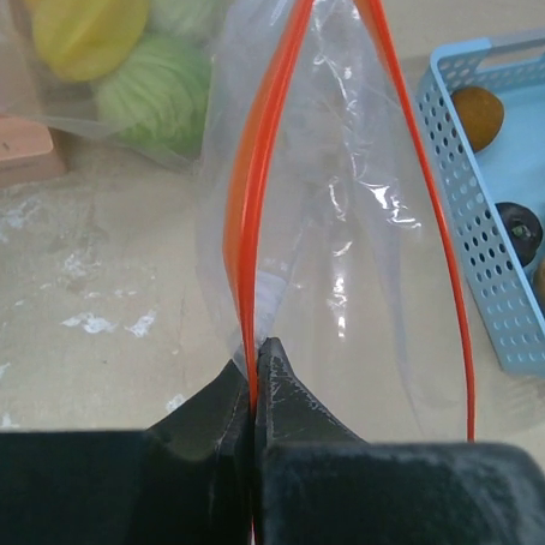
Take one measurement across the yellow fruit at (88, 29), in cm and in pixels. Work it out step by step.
Real span ≈ 7.2 cm
Endpoints: (33, 29), (143, 29)
Apparent span = 143 − 33 = 110 px
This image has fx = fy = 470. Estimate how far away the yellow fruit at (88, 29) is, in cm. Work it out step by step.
Distance = focal length × real span ÷ apparent span = 470 × 7.2 ÷ 110 = 30.8 cm
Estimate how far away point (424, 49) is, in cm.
49.2
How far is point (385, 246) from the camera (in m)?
0.436
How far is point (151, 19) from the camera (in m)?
0.352
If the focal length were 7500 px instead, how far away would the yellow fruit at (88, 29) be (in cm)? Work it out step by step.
Distance = focal length × real span ÷ apparent span = 7500 × 7.2 ÷ 110 = 490.9 cm
